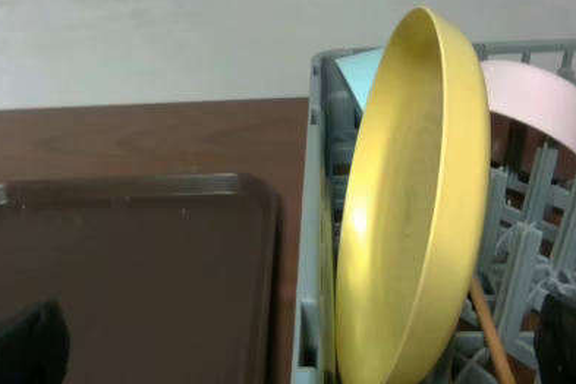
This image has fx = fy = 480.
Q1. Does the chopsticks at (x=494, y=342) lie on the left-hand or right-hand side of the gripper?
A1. right

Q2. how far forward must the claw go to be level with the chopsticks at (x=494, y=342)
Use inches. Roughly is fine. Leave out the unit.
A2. 5

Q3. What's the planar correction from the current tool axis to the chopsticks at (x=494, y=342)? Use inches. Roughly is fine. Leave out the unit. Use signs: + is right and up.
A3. (4, -5)

